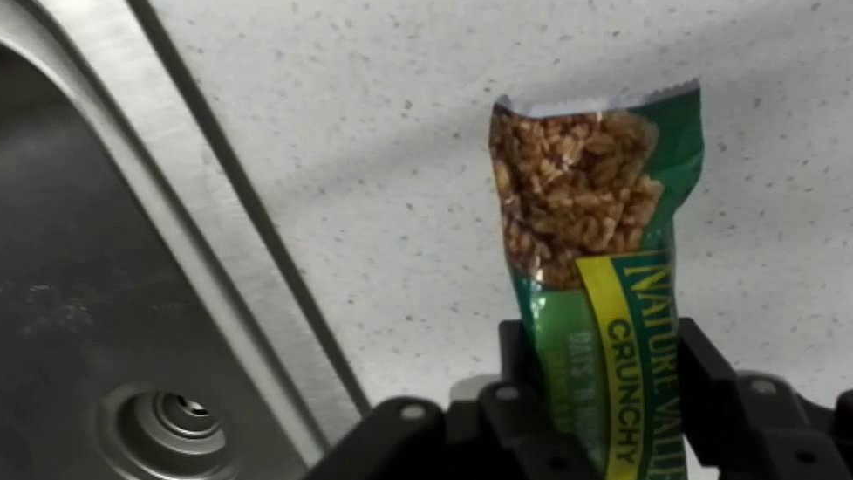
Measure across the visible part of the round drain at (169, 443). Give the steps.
Actual size ≈ 10.3 cm
Opposite edges: (99, 428), (231, 456)
Apparent size = √((231 − 99)² + (456 − 428)²) = 135 px
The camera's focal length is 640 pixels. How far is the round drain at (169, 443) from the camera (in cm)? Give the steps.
Depth = focal length × actual size / apparent size = 640 × 10.3 / 135 = 48.8 cm
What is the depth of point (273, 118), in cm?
25.0
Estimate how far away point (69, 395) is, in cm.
47.8
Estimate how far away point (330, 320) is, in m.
0.29
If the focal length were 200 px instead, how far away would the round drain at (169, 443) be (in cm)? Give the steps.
Depth = focal length × actual size / apparent size = 200 × 10.3 / 135 = 15.3 cm
